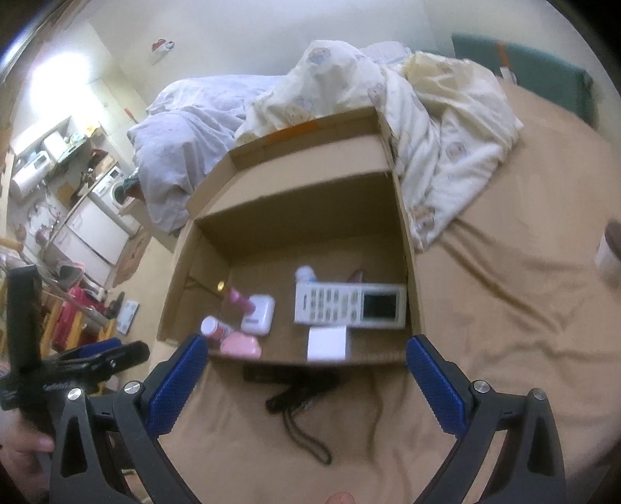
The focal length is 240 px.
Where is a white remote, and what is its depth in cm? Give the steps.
Position in the image: (349, 303)
Edges: (349, 327), (351, 282)
Size in pixels = √((351 - 349)² + (327 - 282)²) = 45 px
True size ≈ 4.8 cm
Depth = focal length · true size / size in pixels = 240 · 4.8 / 45 = 25.6 cm
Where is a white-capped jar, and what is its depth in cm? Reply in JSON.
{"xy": [215, 328], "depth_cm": 28.5}
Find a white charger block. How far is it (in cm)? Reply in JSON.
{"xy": [327, 343], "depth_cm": 24.0}
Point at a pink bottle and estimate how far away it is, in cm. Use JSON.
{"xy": [241, 299], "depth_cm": 28.2}
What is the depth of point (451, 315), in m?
0.224
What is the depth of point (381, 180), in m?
0.233
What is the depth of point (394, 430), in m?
0.178
